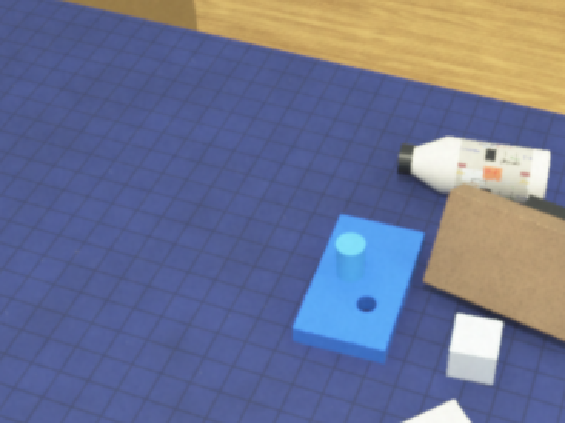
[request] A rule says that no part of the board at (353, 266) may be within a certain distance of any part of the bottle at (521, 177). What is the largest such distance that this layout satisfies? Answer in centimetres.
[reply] 5.6
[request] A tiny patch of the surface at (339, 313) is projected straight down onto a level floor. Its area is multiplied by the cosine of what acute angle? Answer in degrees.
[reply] 0
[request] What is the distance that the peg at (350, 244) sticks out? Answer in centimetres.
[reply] 3.5
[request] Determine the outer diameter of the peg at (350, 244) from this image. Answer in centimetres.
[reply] 2.5
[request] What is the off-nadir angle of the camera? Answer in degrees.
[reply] 43
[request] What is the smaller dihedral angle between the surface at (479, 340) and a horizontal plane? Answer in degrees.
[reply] 0
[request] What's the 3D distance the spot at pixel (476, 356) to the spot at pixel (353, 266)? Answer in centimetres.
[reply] 13.0
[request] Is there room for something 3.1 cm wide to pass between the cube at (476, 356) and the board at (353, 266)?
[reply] yes
